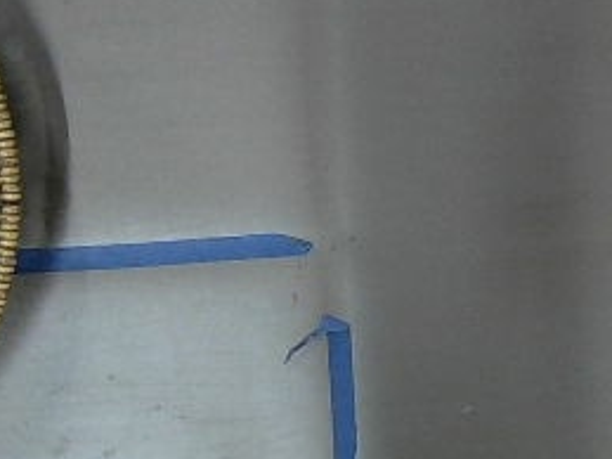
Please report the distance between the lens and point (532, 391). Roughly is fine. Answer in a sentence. The camera is 45 cm from point (532, 391).
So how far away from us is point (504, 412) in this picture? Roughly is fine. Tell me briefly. 45 cm from the camera.
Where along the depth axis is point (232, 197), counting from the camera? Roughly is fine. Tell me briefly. Around 45 cm.
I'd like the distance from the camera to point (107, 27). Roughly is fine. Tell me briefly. Looks like 45 cm.
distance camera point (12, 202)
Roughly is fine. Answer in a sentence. Its depth is about 42 cm.
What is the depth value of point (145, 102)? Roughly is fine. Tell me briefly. Somewhere near 45 cm.
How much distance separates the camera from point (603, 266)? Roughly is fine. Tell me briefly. Estimated at 45 cm.
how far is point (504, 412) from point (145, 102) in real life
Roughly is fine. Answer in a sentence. It comes to 19 cm.
